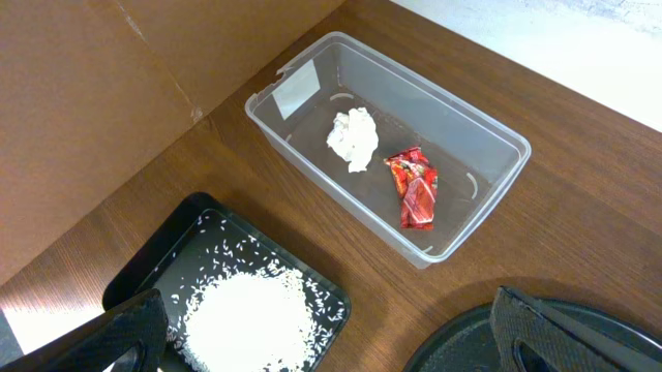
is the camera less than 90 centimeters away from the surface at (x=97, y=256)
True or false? True
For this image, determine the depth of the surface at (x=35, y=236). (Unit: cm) The surface at (x=35, y=236) sits about 47 centimeters away.
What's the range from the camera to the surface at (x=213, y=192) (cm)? It's 50 centimeters away.
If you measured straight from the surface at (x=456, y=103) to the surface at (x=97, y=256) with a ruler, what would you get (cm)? Approximately 53 centimeters.
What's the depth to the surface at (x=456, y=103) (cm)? Maybe 41 centimeters.
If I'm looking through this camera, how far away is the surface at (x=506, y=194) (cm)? 45 centimeters, roughly.
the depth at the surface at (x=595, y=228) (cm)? Around 42 centimeters.
